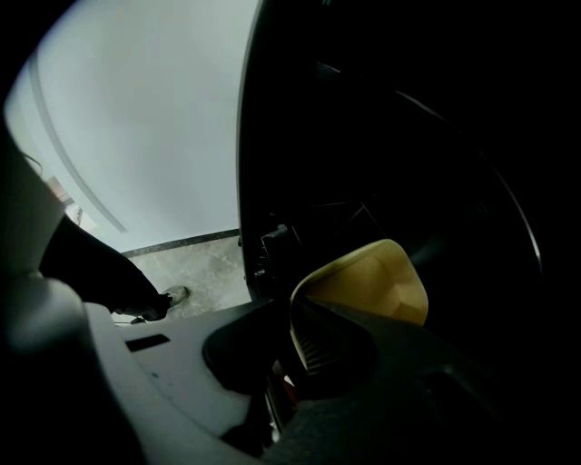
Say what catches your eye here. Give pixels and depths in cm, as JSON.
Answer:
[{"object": "shoe", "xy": [173, 297], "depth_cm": 55.8}, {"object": "yellow container", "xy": [368, 282], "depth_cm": 15.7}]

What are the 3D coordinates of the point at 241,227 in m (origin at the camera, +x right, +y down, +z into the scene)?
(-0.091, -0.004, 0.241)

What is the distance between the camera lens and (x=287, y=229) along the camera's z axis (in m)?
0.30

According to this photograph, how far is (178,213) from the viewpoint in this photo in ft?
1.81

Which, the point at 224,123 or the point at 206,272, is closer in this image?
the point at 224,123

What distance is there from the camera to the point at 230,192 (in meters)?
0.58

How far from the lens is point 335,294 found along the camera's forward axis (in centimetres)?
14.6

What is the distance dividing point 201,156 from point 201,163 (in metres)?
0.03

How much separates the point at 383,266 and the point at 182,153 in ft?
2.02

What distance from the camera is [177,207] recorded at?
0.52m

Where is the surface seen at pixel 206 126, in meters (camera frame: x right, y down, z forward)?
(-0.262, -0.317, 0.322)

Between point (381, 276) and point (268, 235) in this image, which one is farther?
point (268, 235)

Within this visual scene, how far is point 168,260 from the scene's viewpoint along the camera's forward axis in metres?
0.69

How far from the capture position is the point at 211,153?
0.40m

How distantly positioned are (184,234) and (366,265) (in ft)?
2.93

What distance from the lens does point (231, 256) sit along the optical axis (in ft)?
2.71

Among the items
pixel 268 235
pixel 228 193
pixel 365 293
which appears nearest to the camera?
pixel 365 293

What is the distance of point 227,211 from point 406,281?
2.417ft
